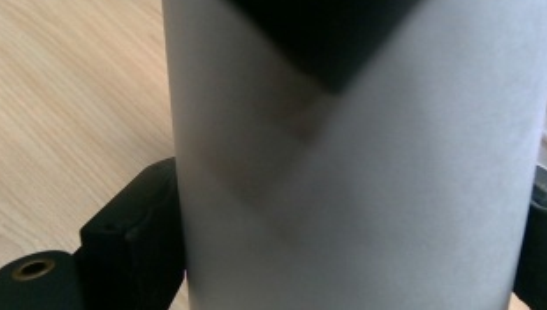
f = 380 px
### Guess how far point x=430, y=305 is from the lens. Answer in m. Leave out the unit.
0.058

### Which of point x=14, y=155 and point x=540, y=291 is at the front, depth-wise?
point x=540, y=291

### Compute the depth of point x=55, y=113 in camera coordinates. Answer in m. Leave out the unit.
0.245

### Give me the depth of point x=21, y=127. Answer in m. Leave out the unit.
0.223

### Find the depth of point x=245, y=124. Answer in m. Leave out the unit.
0.054

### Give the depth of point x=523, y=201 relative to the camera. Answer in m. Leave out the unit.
0.061

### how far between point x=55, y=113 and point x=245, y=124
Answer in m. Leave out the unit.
0.230

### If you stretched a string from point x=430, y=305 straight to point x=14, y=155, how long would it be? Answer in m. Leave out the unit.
0.216

